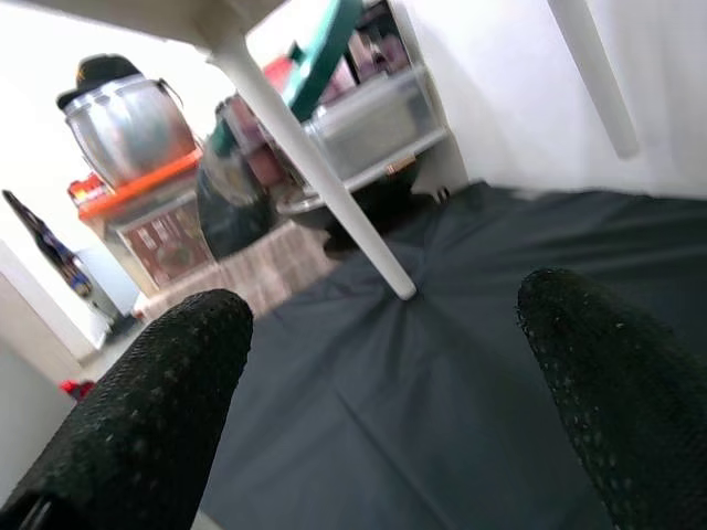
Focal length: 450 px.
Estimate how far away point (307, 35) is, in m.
0.902
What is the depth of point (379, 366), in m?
0.480
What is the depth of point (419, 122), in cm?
89.4
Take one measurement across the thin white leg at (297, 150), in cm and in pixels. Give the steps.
True size ≈ 36.4 cm
Edge pixels: (222, 41), (399, 296)
Apparent size = √((399 - 222)² + (296 - 41)²) = 310 px
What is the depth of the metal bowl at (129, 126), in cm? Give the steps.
True size ≈ 23.1 cm
Edge pixels: (82, 150), (175, 104)
Apparent size = √((175 - 82)² + (150 - 104)²) = 104 px
Distance from the camera = focal length × true size / apparent size = 450 × 23.1 / 104 = 100.0 cm
